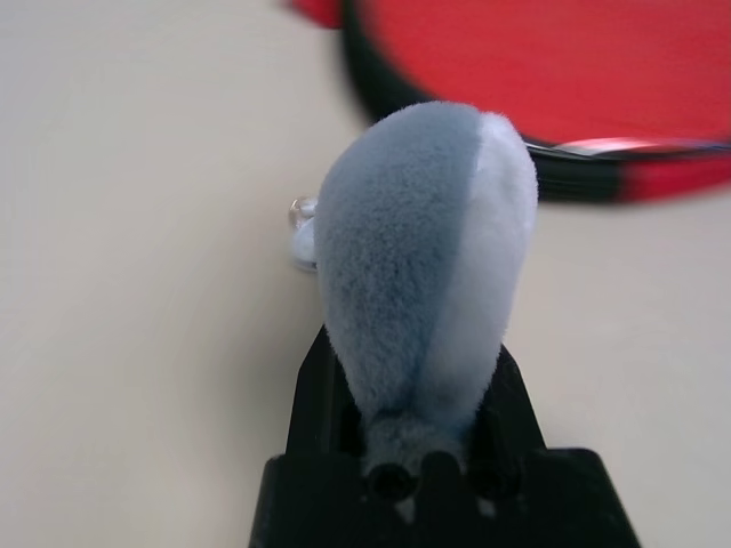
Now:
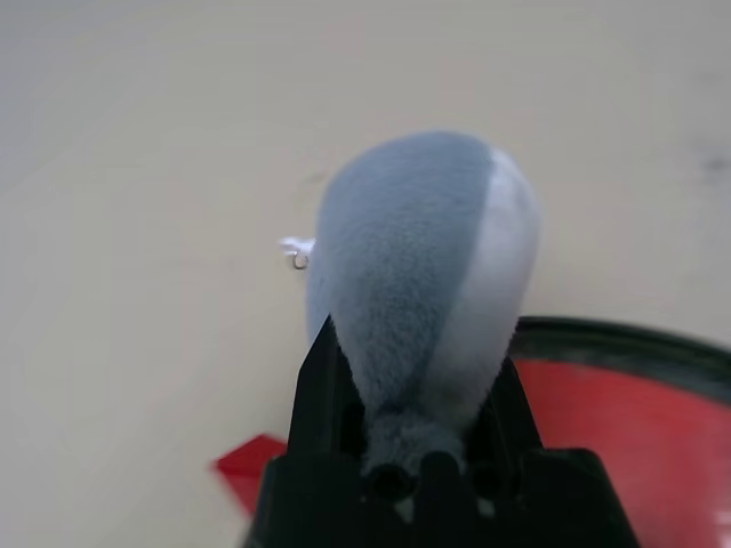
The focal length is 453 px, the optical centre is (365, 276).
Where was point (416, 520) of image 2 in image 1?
on the gripper
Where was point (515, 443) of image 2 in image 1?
on the gripper
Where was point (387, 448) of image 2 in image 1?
on the gripper
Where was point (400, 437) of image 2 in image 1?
on the gripper
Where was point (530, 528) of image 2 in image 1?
on the gripper
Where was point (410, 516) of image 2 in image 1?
on the gripper
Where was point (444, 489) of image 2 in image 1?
on the gripper
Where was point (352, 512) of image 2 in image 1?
on the gripper
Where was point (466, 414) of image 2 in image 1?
on the gripper
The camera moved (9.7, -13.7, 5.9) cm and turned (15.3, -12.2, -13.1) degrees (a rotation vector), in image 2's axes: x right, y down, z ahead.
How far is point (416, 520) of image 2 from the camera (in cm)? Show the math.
Match in image 1: it moves with the camera, so can't triangulate
Depth by eye ≈ 5.9 cm
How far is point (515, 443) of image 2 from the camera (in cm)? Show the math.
Match in image 1: it moves with the camera, so can't triangulate
Depth by eye ≈ 7.6 cm
